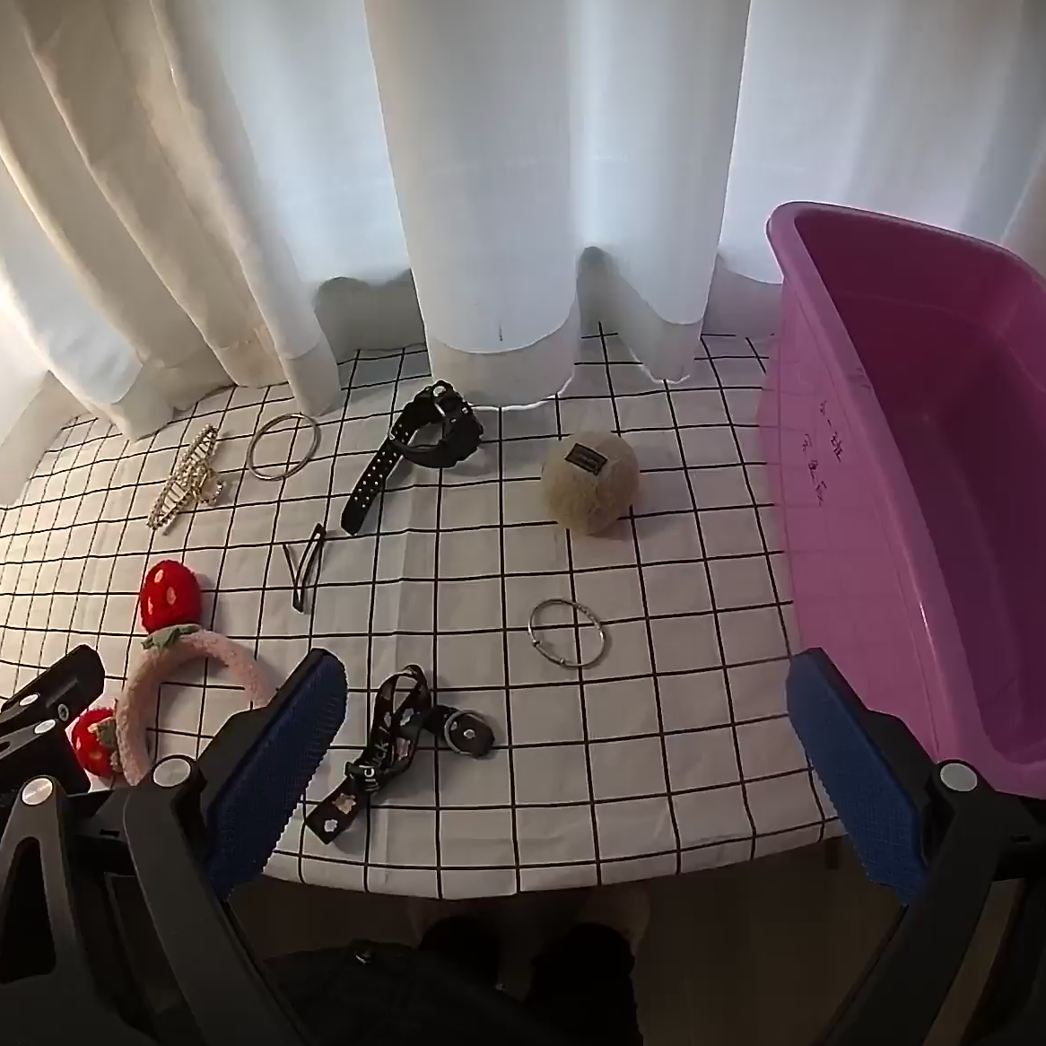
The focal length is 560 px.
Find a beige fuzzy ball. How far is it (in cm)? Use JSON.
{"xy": [591, 472], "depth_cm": 37.5}
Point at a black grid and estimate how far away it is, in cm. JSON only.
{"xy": [661, 759], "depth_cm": 31.9}
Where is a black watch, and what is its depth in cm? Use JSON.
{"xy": [441, 406], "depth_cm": 39.7}
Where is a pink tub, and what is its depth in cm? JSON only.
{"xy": [990, 561], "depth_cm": 37.0}
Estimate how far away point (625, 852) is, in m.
0.284
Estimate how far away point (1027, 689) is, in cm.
31.0
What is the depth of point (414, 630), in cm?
36.4
